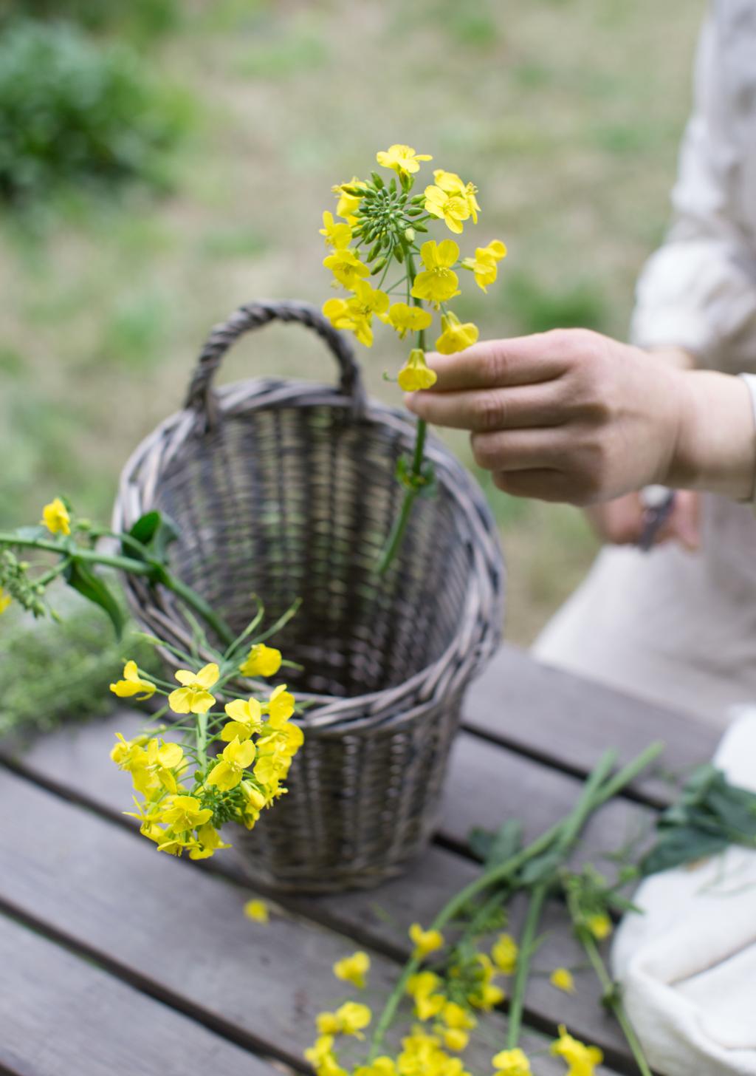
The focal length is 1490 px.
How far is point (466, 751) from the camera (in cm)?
99.9
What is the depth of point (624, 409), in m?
0.805
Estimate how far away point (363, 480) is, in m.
0.981
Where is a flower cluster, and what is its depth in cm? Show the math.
Pixel: (417, 280)
Edges: (388, 564), (398, 144)
Apparent size = √((398 − 388)² + (564 − 144)²) = 420 px
Actual size ≈ 20.0 cm
Depth = focal length × actual size ÷ apparent size = 1490 × 20.0 ÷ 420 = 71.0 cm
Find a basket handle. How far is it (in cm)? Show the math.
Pixel: (254, 321)
Edges: (198, 360), (351, 344)
Apparent size = √((351 − 198)² + (360 − 344)²) = 154 px
Actual size ≈ 8.9 cm
Depth = focal length × actual size ÷ apparent size = 1490 × 8.9 ÷ 154 = 86.1 cm
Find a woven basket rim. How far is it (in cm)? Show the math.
Pixel: (445, 474)
Edges: (167, 415), (484, 661)
Apparent size = √((484 − 167)² + (661 − 415)²) = 401 px
Actual size ≈ 22.9 cm
Depth = focal length × actual size ÷ apparent size = 1490 × 22.9 ÷ 401 = 85.1 cm
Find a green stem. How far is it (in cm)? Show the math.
Pixel: (515, 864)
Edges: (369, 1057), (661, 743)
Apparent size = √((661 − 369)² + (1057 − 743)²) = 429 px
Actual size ≈ 26.6 cm
Depth = focal length × actual size ÷ apparent size = 1490 × 26.6 ÷ 429 = 92.4 cm
